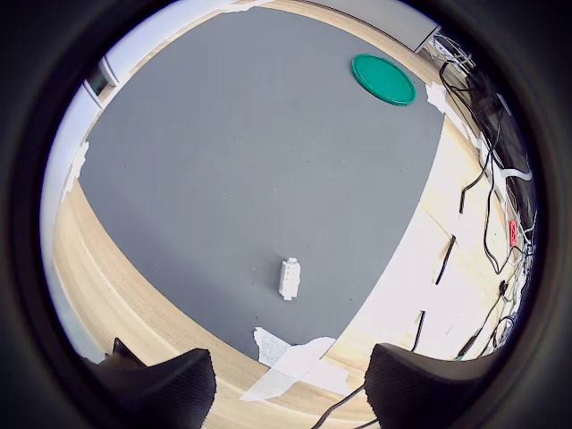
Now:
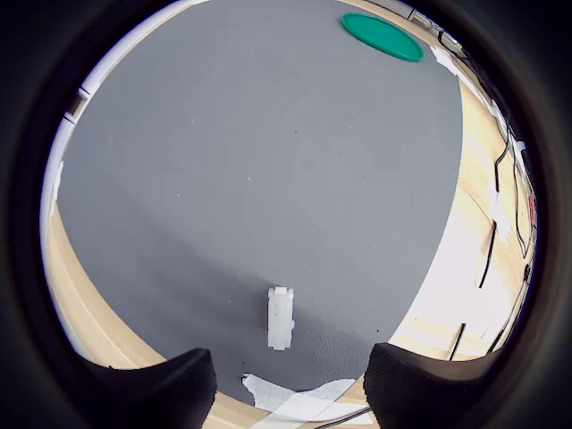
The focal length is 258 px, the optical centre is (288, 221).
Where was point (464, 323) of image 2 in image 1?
[423, 311]
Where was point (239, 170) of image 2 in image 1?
[269, 182]
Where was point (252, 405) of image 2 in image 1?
[256, 359]
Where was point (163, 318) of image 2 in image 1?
[197, 282]
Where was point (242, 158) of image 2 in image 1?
[271, 175]
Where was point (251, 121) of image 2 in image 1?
[279, 150]
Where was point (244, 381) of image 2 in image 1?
[254, 333]
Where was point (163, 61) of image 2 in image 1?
[204, 77]
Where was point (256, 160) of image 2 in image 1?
[281, 177]
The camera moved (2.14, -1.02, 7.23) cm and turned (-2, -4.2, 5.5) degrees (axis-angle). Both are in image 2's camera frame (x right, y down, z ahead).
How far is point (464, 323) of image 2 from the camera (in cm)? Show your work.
Same point in image 1: (423, 311)
Lens distortion: too large to triangulate
Estimated depth ~ 12.2 cm
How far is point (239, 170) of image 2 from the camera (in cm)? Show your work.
Same point in image 1: (269, 182)
Lens distortion: small
Corrected for the turn = (269, 182) rotated by (2, 4.2, -5.5) degrees = (284, 174)
Parallax in x = 284 - 239 = 45 px
Pixels from centre = 284 - 288 = -4 px
Depth = (focal length * move right - pixels from centre * move ahead) / parallax = (258 * 2.14 - (-4) * 7.23) / 45 = (552.12 - (-28.92)) / 45 = 581.04 / 45 = 12.9 cm
